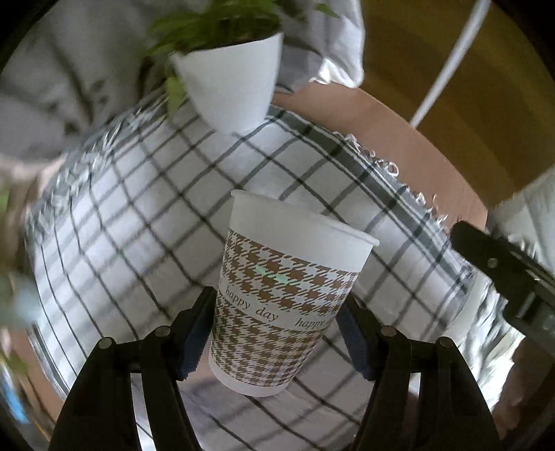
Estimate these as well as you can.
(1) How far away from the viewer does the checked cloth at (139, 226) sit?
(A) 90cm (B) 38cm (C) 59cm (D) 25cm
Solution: (D) 25cm
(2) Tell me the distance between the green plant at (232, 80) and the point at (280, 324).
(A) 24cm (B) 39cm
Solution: (A) 24cm
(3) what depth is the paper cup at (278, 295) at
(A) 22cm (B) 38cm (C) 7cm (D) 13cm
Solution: (C) 7cm
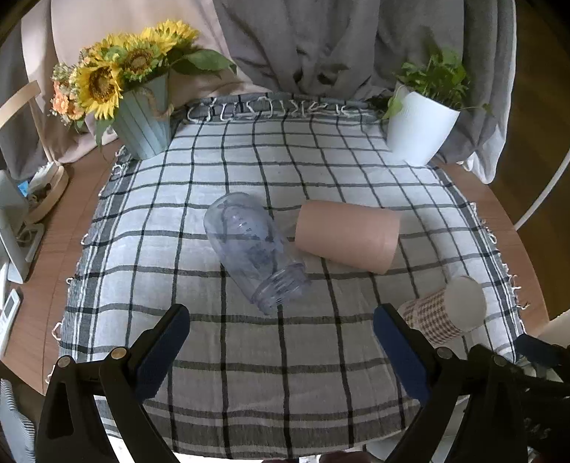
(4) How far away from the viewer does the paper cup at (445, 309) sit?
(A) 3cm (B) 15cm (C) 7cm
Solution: (B) 15cm
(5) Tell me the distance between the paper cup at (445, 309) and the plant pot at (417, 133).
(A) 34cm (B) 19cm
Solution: (A) 34cm
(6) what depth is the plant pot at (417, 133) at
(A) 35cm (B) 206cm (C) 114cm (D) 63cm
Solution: (A) 35cm
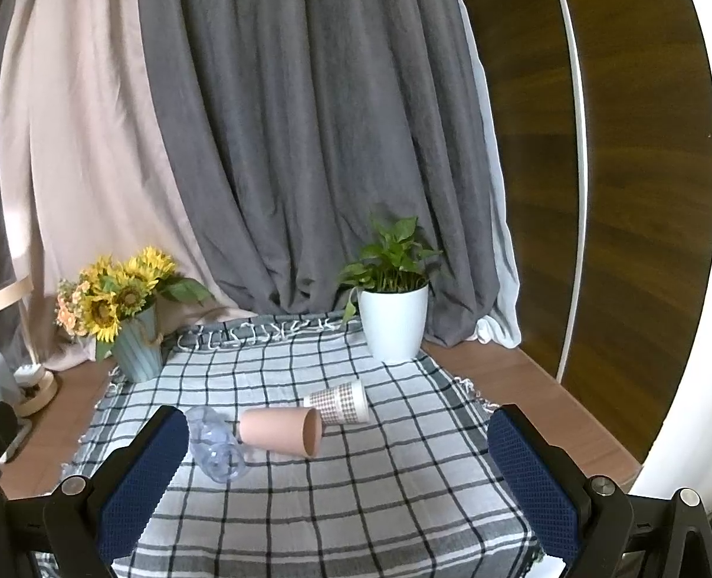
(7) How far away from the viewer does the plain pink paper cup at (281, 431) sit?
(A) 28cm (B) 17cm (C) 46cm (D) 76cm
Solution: (C) 46cm
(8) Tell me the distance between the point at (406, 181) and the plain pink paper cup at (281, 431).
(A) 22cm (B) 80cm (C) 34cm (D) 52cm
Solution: (D) 52cm
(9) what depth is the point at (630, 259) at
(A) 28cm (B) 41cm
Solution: (B) 41cm
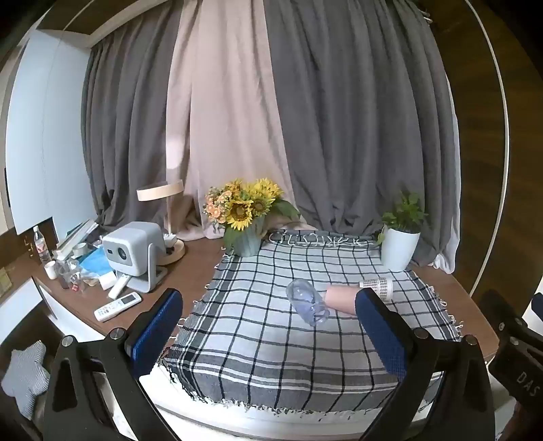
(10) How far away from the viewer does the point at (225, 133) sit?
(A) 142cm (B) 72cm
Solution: (B) 72cm
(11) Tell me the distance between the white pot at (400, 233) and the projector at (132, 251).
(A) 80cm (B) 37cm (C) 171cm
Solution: (A) 80cm
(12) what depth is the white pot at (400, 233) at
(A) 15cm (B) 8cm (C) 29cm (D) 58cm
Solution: (D) 58cm
